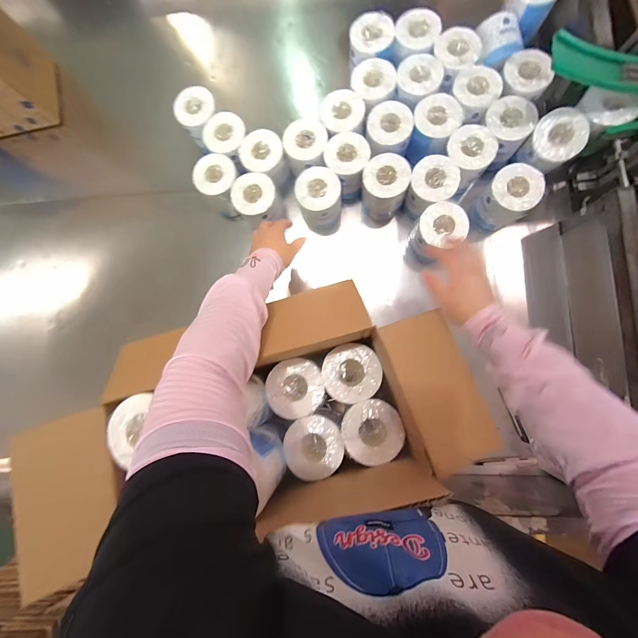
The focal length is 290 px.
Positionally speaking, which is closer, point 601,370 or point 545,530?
point 545,530

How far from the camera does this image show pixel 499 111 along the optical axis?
60.1 cm

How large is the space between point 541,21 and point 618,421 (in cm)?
89.1

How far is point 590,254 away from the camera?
23.75 inches

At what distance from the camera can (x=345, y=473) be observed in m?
0.458

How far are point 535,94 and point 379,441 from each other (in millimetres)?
788

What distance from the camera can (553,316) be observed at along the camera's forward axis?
702mm

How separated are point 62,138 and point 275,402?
3.499ft

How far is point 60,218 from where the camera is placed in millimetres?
806

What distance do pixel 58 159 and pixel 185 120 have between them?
21.53 inches

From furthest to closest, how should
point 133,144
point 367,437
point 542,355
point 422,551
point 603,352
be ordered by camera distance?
1. point 133,144
2. point 603,352
3. point 367,437
4. point 542,355
5. point 422,551

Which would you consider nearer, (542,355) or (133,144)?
(542,355)

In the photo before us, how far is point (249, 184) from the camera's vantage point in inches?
25.41

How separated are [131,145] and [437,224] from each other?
3.672ft

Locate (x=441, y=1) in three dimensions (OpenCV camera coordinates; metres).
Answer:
(0.460, -1.190, 1.082)

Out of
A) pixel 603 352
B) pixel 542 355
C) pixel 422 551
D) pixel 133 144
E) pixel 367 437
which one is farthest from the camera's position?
pixel 133 144

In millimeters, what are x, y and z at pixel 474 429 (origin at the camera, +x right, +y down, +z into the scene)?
(205, 145, 381)

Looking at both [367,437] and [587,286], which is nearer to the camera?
[367,437]

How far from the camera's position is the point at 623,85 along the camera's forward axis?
0.539 metres

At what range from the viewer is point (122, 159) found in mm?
1041

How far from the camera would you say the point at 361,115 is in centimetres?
63.5

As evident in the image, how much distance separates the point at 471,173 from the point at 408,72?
0.265 meters

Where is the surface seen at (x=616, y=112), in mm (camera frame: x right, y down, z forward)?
(578, -401, 561)
